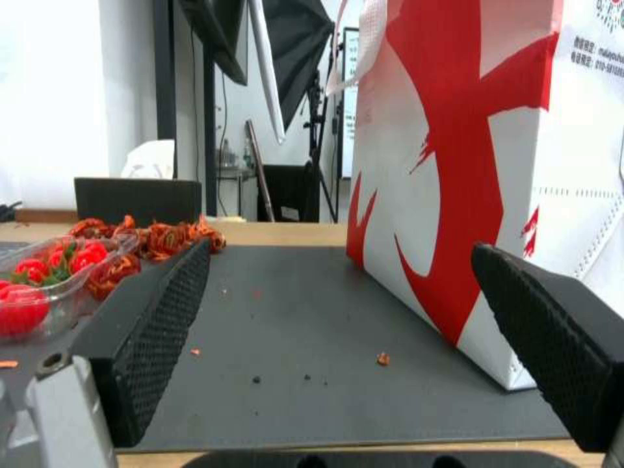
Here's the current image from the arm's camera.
[request] Need the camera-distance difference: the takeout bag at 455,163 minus the spot at pixel 507,282.
Options: 12.7 centimetres | 33.4 centimetres | 20.6 centimetres
[reply] 12.7 centimetres
[request] I'd like to know the distance between the spot at pixel 507,282 and the takeout bag at 455,163.
Options: 14.2 centimetres | 25.9 centimetres | 47.3 centimetres | 7.8 centimetres
[reply] 14.2 centimetres
[request] If I'm looking through this camera, how far away is the spot at pixel 51,277?
Options: 114.2 centimetres | 30.0 centimetres | 58.5 centimetres
[reply] 30.0 centimetres
